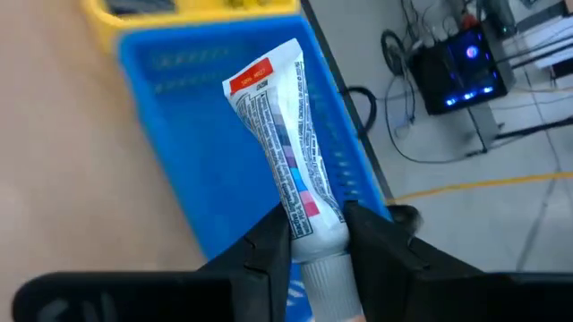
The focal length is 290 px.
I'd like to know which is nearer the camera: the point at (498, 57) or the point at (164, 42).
The point at (164, 42)
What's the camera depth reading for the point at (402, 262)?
Approx. 63 millimeters
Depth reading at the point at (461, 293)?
Approx. 44 millimeters
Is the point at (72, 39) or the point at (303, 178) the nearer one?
The point at (303, 178)
